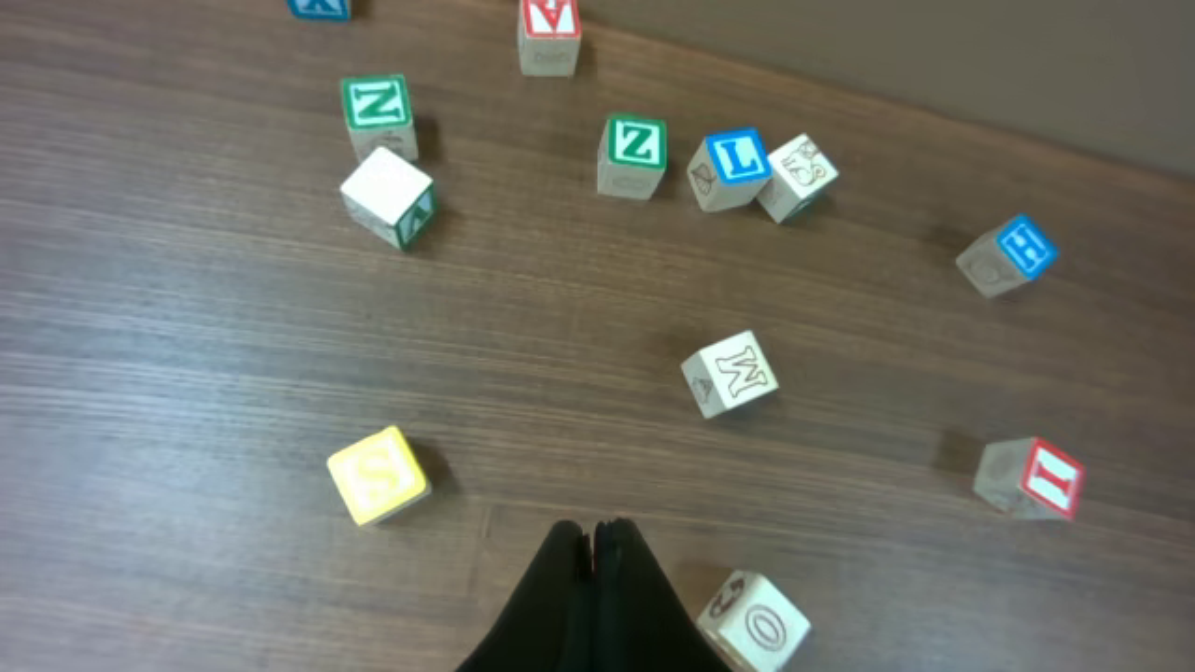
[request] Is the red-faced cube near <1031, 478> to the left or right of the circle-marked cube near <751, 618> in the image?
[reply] right
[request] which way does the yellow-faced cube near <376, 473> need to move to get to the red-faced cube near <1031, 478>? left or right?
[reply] right
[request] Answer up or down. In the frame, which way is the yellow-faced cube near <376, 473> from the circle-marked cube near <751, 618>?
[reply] up
